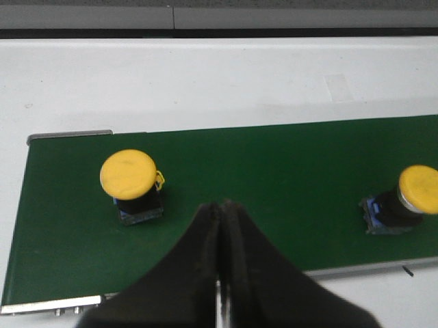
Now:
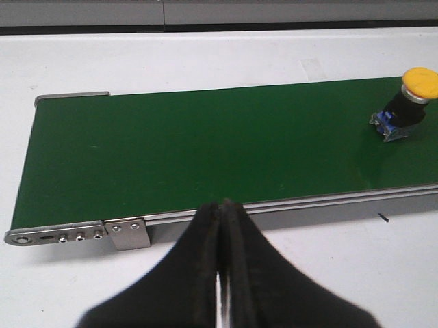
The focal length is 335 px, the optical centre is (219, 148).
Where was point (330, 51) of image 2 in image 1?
[357, 65]
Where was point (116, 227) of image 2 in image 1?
hidden
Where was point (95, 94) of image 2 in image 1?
[95, 132]
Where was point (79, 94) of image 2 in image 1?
[77, 132]
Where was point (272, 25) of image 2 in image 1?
[293, 31]
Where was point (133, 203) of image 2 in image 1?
[136, 276]
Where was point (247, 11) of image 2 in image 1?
[267, 17]
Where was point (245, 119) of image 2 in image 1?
[263, 167]
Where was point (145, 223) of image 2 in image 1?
hidden
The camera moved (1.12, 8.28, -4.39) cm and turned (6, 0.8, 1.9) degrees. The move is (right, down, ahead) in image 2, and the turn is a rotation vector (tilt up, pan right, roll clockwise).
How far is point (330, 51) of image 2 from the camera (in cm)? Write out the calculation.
In image 1: (357, 65)
Lens distortion: small
With the camera's turn undone = (357, 65) rotated by (-6, -0.8, -1.9) degrees = (347, 97)
Disparity in y = 97 - 51 = 46 px
Pixels from centre = 97 - 148 = -51 px
Depth = (focal length * move down - pixels from centre * move ahead) / disparity = (335 * 8.28 - (-51) * (-4.39)) / 46 = (2773.8 - 223.89) / 46 = 2549.91 / 46 = 55.4 cm
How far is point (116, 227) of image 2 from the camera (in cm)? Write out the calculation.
In image 1: hidden, so can't triangulate
Estimated depth ≈ 29.8 cm
